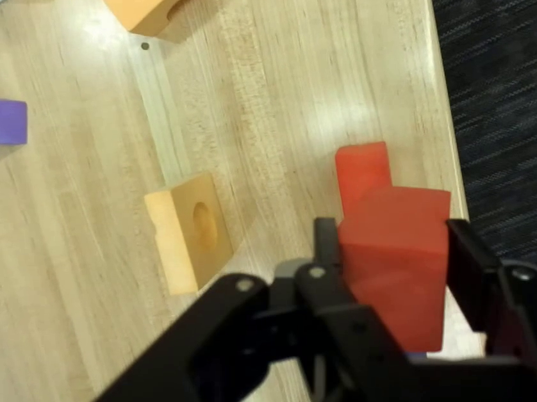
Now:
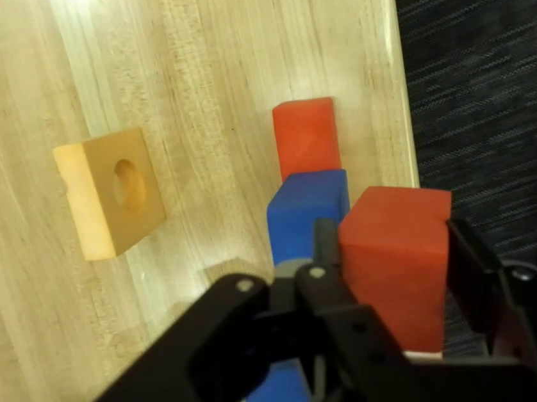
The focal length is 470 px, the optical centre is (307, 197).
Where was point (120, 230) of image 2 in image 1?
[199, 266]
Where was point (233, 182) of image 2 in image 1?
[294, 220]
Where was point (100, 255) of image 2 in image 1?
[183, 289]
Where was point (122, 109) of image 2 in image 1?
[193, 156]
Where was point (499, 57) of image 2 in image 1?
[524, 85]
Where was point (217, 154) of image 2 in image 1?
[280, 195]
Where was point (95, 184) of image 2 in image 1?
[181, 226]
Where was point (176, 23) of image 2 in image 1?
[243, 80]
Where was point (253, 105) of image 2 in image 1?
[313, 150]
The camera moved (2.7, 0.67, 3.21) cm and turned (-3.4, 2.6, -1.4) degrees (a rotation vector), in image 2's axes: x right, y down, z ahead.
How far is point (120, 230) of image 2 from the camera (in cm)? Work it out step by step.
In image 1: (199, 266)
Lens distortion: small
Without the rotation = (199, 266) rotated by (3.4, -2.6, 1.4) degrees = (176, 235)
Disparity in x = 176 − 120 = 56 px
Pixels from centre = 176 − 307 = -131 px
Depth = (focal length × move right − pixels from centre × move ahead) / disparity = (470 × 2.7 − (-131) × 3.21) / 56 = (1269 − (-420.51)) / 56 = 1689.51 / 56 = 30.2 cm
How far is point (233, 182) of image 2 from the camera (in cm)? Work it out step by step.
In image 1: (294, 220)
Lens distortion: small
Without the rotation = (294, 220) rotated by (3.4, -2.6, 1.4) degrees = (272, 192)
Disparity in x = 272 − 233 = 39 px
Pixels from centre = 272 − 307 = -35 px
Depth = (focal length × move right − pixels from centre × move ahead) / disparity = (470 × 2.7 − (-35) × 3.21) / 39 = (1269 − (-112.35)) / 39 = 1381.35 / 39 = 35.4 cm
